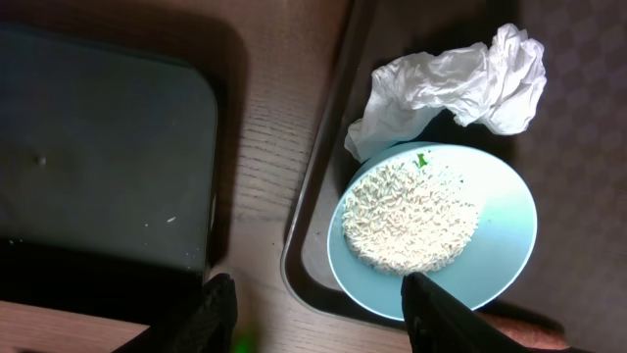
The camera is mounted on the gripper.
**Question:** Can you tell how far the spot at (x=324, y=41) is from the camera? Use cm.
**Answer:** Looks like 19.0 centimetres.

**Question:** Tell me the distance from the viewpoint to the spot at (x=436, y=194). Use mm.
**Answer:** Depth: 212 millimetres.

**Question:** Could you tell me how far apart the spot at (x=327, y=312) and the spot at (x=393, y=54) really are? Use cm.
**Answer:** Around 19.4 centimetres, point to point.

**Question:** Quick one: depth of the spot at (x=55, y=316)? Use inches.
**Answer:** It's about 10.9 inches away.

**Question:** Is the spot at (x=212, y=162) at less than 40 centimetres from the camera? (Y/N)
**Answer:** Y

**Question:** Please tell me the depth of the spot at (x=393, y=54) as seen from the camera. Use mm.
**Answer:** 190 millimetres, roughly.

